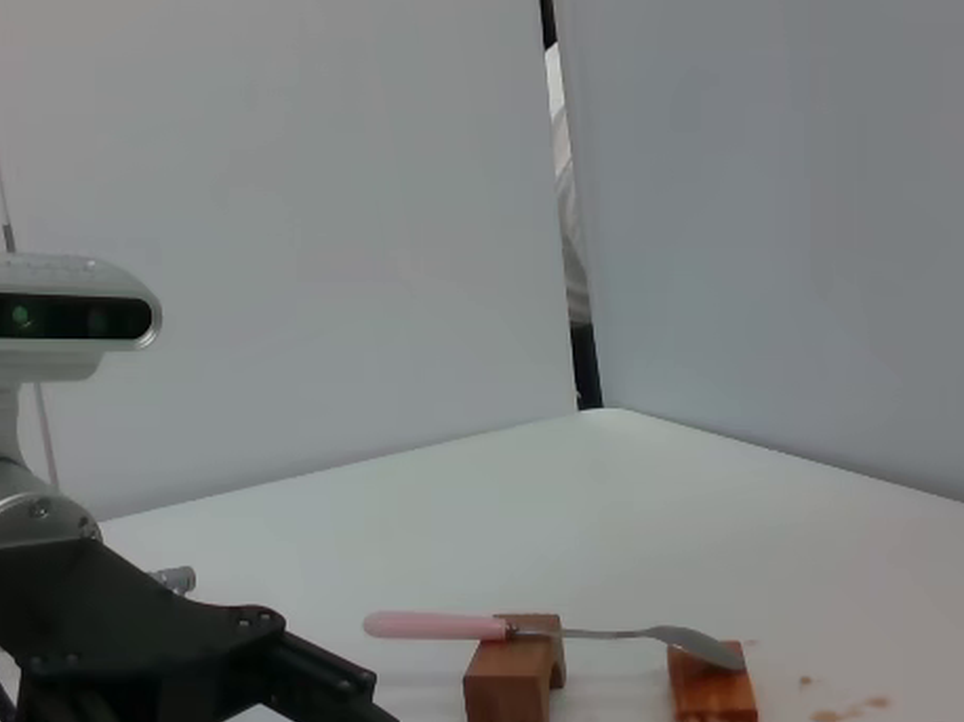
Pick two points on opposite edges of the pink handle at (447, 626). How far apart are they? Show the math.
Actual size ≈ 6.1 cm
Edge pixels: (365, 626), (508, 626)
Apparent size = 508 − 365 = 143 px
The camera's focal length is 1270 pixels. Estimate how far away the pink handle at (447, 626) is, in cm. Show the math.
Distance = focal length × actual size ÷ apparent size = 1270 × 6.1 ÷ 143 = 54.2 cm
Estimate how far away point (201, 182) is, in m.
0.87
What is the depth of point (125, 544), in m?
0.81
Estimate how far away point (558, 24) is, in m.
0.95
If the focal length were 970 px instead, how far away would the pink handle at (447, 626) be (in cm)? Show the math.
Distance = focal length × actual size ÷ apparent size = 970 × 6.1 ÷ 143 = 41.4 cm
